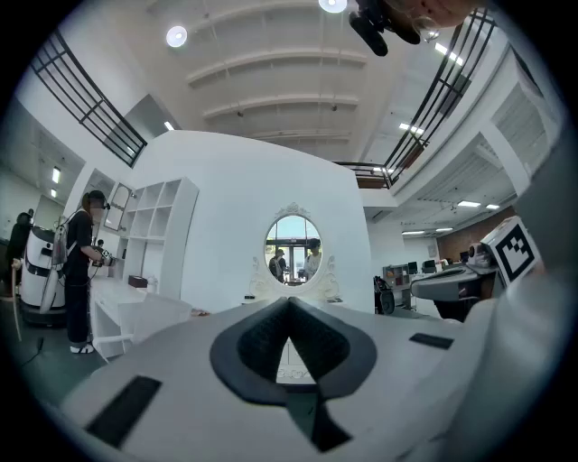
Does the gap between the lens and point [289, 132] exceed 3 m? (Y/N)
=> Y
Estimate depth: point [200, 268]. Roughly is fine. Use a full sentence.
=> From the viewpoint of this photo, point [200, 268] is 1.1 m away.
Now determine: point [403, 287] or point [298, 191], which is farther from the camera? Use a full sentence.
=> Measured from the camera, the farther of point [403, 287] and point [298, 191] is point [403, 287].
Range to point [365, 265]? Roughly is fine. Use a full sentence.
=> In this image, the depth of point [365, 265] is roughly 1.0 m.
